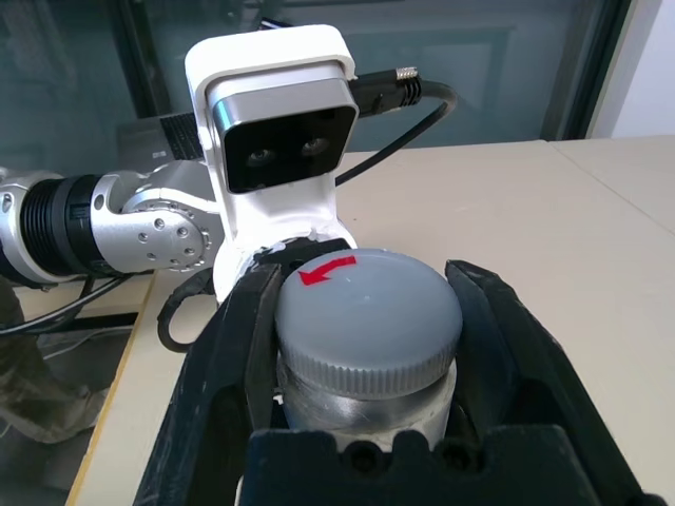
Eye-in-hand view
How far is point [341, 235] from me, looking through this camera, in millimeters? 191
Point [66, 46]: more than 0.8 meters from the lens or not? yep
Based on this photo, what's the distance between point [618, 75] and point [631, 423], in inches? 54.5
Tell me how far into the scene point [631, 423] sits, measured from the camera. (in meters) 0.297
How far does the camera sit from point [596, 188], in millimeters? 595
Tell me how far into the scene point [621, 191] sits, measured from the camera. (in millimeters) 586
